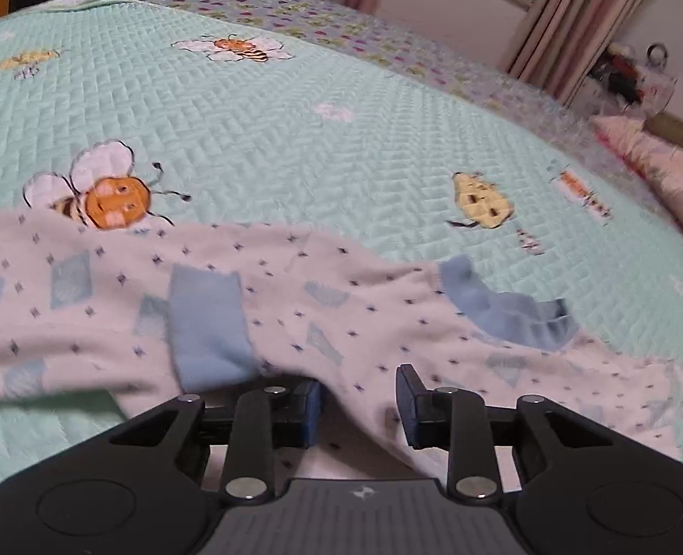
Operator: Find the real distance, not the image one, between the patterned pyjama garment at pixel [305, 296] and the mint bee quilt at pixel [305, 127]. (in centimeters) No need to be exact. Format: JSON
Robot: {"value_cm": 22}
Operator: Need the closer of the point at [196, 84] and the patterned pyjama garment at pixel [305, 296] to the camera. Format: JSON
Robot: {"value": "patterned pyjama garment at pixel [305, 296]"}
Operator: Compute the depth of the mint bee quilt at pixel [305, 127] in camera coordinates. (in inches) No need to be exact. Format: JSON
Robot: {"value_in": 14}
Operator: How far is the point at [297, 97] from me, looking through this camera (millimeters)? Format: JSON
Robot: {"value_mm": 410}
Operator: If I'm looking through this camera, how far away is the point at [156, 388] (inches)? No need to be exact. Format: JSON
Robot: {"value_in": 5}
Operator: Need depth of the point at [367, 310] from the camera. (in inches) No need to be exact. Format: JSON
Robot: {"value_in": 8}
